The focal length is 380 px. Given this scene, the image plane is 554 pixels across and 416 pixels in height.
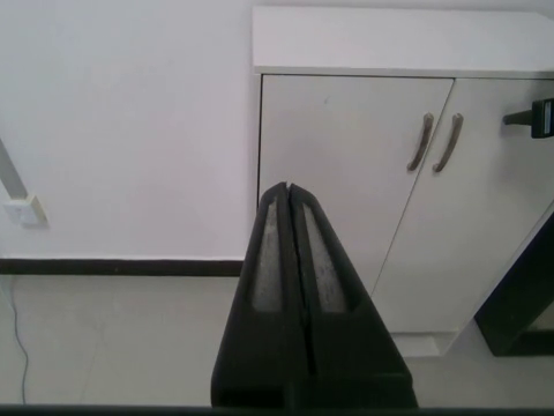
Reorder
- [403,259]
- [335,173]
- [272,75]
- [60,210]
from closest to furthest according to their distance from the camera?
1. [272,75]
2. [335,173]
3. [403,259]
4. [60,210]

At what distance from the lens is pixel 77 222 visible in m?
0.966

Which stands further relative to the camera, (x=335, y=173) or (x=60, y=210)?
(x=60, y=210)

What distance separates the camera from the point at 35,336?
96.6cm

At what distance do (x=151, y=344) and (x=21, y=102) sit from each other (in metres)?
0.644

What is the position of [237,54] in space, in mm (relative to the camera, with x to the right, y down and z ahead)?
(-75, -282, 705)

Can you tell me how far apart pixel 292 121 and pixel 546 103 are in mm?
292

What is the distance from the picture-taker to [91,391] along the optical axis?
88.8cm

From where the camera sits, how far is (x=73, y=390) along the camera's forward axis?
88.8cm

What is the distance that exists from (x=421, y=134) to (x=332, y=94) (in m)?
0.146

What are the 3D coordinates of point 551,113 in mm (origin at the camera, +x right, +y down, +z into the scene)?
(313, -108, 454)

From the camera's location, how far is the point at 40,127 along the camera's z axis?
77.9cm

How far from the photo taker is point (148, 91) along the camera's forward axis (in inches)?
29.27

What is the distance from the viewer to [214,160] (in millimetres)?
862

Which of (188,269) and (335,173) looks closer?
(335,173)

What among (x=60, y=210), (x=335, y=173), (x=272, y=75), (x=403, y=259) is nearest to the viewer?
(x=272, y=75)

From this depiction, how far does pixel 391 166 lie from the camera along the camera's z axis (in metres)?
0.564

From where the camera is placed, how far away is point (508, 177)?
0.595m

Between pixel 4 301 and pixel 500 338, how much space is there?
1.329 m

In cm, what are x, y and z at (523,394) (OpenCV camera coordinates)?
(61.5, 46.7, 97.6)

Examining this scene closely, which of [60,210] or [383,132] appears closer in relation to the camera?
[383,132]

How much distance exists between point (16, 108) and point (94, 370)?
63.6cm

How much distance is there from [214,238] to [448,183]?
24.86 inches
